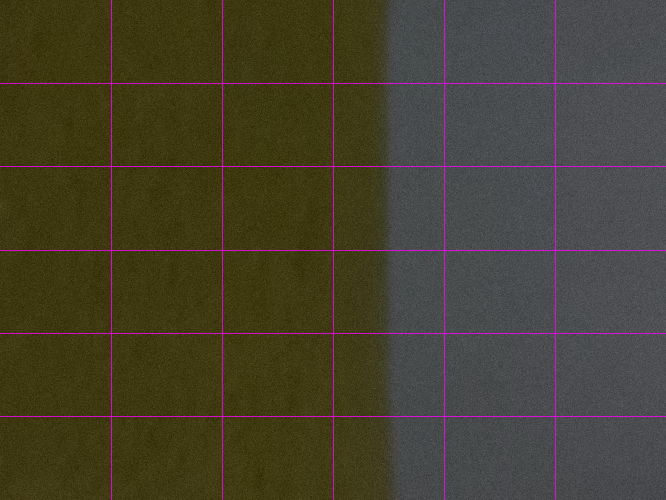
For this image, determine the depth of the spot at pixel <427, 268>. Relative to the camera, the spot at pixel <427, 268> sits at a depth of 17.5 cm.
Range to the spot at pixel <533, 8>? The distance from the camera to the spot at pixel <533, 8> is 17.6 cm.
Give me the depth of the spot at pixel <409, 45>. Measured from the camera, the spot at pixel <409, 45> is 17.2 cm away.
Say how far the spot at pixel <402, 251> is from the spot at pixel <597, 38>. The distance from the spot at pixel <402, 251> to the spot at pixel <597, 38> is 4.2 cm.
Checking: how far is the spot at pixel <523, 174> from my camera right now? The camera's distance to the spot at pixel <523, 174> comes out to 17.7 cm.
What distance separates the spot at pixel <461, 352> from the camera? Looking through the camera, the spot at pixel <461, 352> is about 17.7 cm away.
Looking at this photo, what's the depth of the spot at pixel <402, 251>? The distance between the lens and the spot at pixel <402, 251> is 17.4 cm.
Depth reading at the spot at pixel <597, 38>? From the lens, the spot at pixel <597, 38> is about 17.8 cm away.
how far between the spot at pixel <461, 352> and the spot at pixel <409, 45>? Going straight from the spot at pixel <461, 352> to the spot at pixel <409, 45> covers 4.4 cm.
